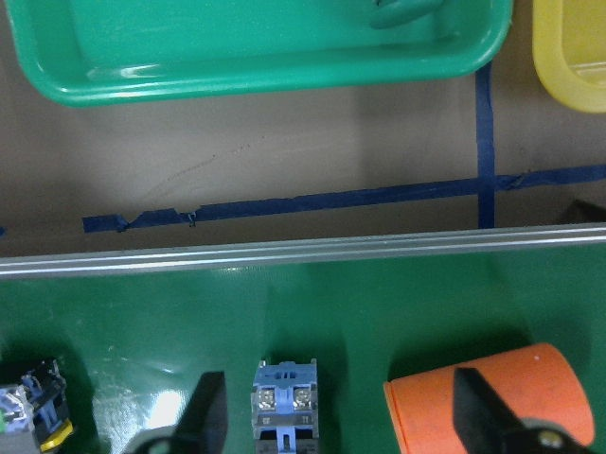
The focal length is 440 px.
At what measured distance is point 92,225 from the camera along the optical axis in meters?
0.27

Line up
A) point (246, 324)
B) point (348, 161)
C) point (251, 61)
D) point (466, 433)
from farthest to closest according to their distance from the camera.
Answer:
point (348, 161) → point (251, 61) → point (246, 324) → point (466, 433)

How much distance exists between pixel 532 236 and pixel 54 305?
9.04 inches

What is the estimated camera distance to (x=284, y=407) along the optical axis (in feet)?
0.66

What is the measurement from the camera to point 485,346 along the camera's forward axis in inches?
8.40

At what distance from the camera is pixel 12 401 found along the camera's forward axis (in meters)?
0.20

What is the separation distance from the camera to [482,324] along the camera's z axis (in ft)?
0.69

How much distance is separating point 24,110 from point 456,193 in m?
0.26

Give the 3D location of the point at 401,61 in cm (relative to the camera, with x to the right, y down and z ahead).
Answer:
(4.9, -8.4, 22.3)

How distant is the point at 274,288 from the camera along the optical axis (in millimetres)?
207

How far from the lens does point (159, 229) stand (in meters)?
0.27

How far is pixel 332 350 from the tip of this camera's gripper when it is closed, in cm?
5.6

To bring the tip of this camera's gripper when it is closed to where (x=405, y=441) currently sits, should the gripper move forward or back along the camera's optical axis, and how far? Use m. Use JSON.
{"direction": "forward", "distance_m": 0.031}

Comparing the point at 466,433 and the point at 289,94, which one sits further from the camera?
the point at 289,94

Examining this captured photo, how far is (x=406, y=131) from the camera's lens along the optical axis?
0.26 metres

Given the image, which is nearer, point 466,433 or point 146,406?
point 466,433

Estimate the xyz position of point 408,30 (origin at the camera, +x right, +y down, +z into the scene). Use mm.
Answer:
(56, -106, 238)

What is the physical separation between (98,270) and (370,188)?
154 millimetres

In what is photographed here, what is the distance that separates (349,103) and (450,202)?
0.09 metres

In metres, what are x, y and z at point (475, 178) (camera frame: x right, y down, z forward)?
(0.101, -0.029, 0.262)

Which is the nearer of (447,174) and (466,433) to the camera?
(466,433)

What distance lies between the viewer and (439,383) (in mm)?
197

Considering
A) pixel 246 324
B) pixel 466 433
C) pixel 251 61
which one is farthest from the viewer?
pixel 251 61

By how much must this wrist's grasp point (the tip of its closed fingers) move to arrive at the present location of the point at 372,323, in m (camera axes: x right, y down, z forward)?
(0.021, -0.012, 0.051)

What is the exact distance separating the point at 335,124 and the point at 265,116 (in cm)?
4.1

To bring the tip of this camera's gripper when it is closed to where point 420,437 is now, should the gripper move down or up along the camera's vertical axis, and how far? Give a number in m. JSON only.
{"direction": "down", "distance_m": 0.033}

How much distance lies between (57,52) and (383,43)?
17.4 centimetres
